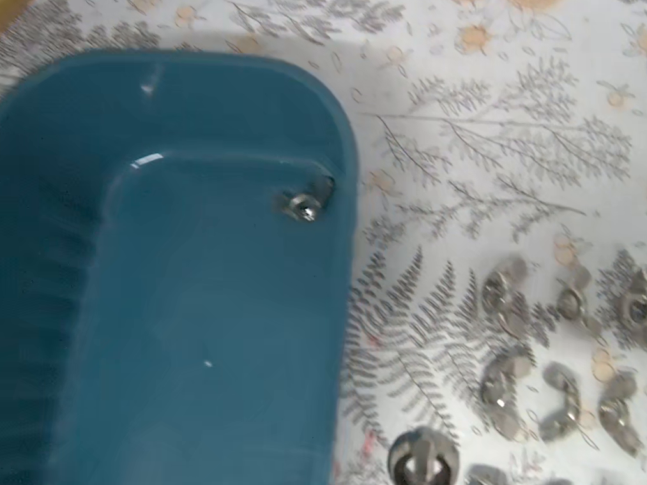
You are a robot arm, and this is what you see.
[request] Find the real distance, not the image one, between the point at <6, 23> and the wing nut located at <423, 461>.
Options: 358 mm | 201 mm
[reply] 358 mm
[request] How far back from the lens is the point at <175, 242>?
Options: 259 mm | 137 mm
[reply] 259 mm
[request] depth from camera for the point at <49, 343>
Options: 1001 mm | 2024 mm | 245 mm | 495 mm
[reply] 245 mm
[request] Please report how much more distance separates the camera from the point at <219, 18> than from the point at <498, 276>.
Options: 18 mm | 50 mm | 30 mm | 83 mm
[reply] 83 mm
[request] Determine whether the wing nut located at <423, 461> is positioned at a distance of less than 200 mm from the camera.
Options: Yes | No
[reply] Yes
